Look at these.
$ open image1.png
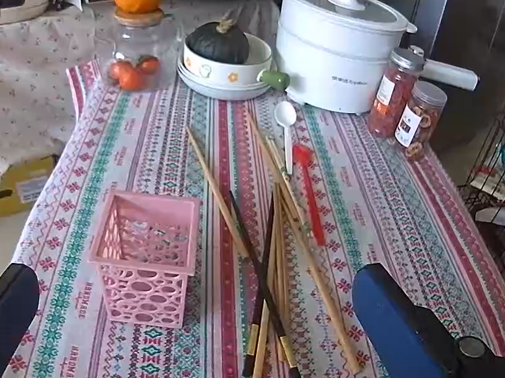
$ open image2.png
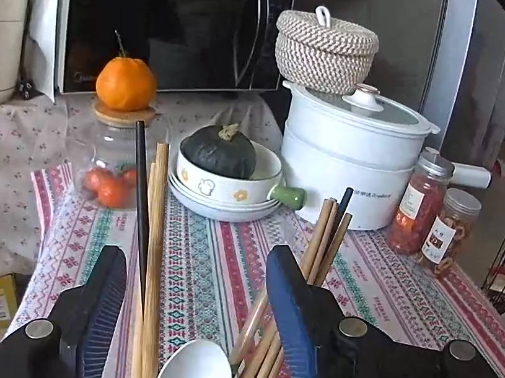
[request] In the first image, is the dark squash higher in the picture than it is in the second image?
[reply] yes
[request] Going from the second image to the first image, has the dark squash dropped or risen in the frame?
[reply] risen
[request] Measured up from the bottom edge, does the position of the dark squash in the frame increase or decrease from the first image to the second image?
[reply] decrease
